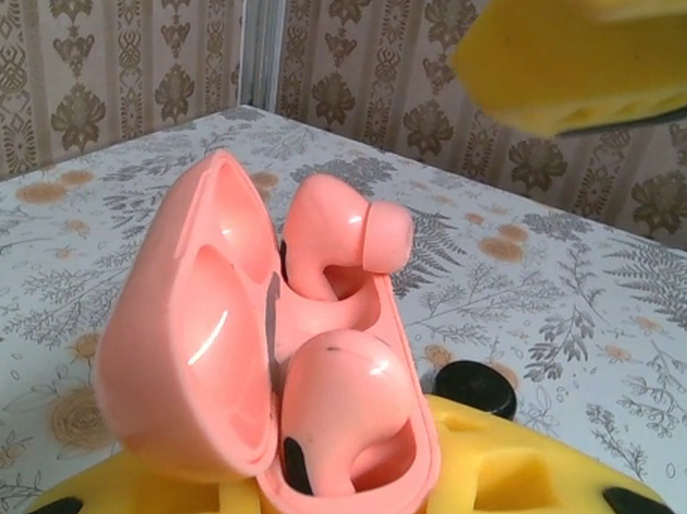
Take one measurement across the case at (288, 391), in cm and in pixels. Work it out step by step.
Physical size ≈ 4.1 cm
Endpoints: (133, 271), (427, 498)
Size in pixels = √((427 − 133)² + (498 − 271)²) = 371 px
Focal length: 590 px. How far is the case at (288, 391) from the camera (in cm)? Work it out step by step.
Distance = focal length × physical size ÷ size in pixels = 590 × 4.1 ÷ 371 = 6.5 cm
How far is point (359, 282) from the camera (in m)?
0.10
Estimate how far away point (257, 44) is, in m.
0.80
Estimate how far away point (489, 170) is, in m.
0.72
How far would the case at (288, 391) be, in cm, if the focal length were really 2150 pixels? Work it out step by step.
Distance = focal length × physical size ÷ size in pixels = 2150 × 4.1 ÷ 371 = 23.8 cm
